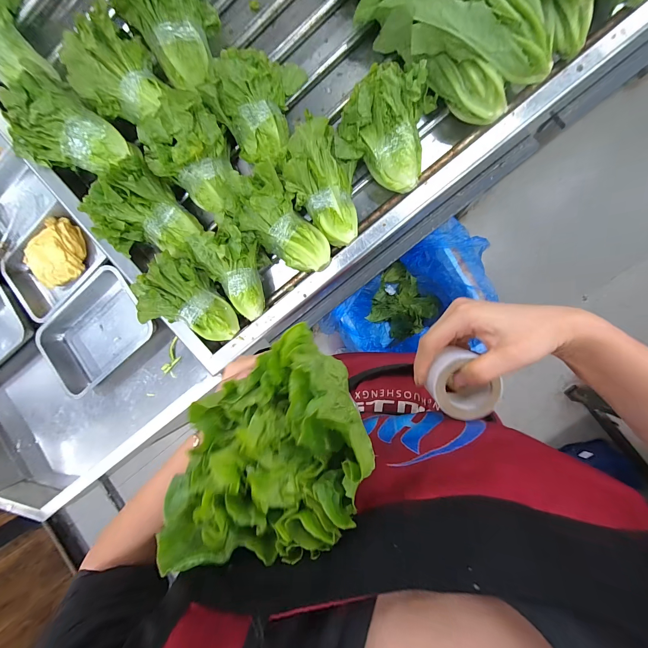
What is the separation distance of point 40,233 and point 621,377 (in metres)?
1.115

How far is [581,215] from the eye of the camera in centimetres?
120.8

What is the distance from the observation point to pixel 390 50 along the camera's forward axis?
1.621ft

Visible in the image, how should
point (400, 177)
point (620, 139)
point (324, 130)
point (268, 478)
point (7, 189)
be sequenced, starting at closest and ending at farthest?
point (268, 478), point (324, 130), point (400, 177), point (7, 189), point (620, 139)

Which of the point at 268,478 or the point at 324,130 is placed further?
the point at 324,130

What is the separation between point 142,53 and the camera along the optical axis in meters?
0.477

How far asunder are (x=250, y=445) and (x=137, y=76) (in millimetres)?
631

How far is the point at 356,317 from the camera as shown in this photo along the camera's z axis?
1.026 meters

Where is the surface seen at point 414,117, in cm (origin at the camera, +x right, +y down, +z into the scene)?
(14.9, -33.8, 46.2)

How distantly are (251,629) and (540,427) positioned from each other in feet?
4.585

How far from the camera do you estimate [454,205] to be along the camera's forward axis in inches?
26.51

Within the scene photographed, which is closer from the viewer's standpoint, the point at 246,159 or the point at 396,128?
the point at 396,128

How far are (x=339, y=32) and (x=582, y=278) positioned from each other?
133.5 centimetres

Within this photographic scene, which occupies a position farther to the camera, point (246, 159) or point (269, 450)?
point (246, 159)

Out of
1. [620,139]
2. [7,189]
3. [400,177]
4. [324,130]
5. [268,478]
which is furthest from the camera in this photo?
[620,139]

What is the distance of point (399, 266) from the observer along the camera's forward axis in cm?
115.6

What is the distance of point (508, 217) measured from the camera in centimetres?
130.1

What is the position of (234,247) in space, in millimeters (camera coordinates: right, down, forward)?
(-151, -129, 474)

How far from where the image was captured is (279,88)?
48.9cm

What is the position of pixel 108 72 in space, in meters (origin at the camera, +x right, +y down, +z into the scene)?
(-0.351, -0.408, 0.458)

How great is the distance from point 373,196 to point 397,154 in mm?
100

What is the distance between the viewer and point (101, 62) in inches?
17.66

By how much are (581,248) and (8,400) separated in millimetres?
2143
